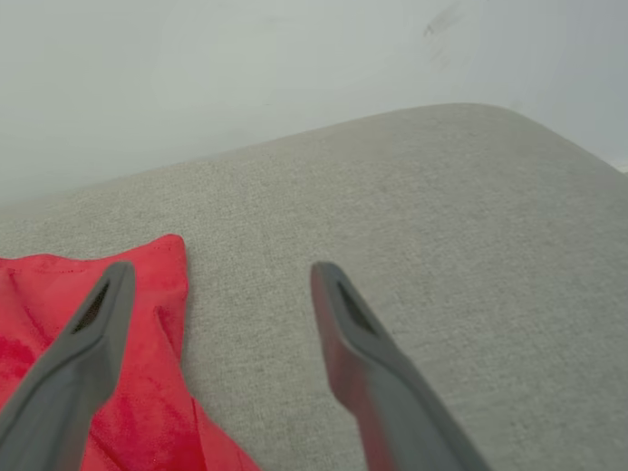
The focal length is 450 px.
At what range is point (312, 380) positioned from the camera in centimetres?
21.6

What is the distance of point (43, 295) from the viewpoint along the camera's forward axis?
0.808 feet

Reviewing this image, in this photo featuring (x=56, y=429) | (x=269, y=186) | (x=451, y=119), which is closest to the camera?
(x=56, y=429)

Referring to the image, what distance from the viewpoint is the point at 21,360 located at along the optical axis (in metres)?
0.201

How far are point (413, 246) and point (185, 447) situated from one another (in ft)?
0.592

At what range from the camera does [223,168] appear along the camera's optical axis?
0.391m

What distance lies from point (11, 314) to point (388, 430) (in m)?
0.228

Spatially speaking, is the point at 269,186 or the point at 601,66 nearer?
the point at 269,186

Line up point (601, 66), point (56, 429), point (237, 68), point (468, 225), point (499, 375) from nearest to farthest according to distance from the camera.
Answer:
point (56, 429), point (499, 375), point (468, 225), point (237, 68), point (601, 66)

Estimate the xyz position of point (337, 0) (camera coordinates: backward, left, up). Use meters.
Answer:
(-0.532, -0.025, 0.272)

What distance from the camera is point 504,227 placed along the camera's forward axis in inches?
11.86

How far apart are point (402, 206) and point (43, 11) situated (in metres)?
0.438

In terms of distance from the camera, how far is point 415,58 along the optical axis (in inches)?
23.66

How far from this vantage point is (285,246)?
0.292 m

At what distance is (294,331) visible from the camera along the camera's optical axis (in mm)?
238

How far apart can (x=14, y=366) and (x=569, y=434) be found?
0.258 m

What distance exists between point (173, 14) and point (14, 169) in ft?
0.962

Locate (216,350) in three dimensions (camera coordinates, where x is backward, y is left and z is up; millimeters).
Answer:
(-229, 52, -62)

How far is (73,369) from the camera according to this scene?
0.232ft

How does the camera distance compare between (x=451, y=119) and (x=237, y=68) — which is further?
(x=237, y=68)

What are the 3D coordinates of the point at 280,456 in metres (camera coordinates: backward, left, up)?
(-0.189, 0.014, -0.096)

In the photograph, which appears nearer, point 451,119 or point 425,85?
point 451,119

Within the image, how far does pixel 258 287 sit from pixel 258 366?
0.055m
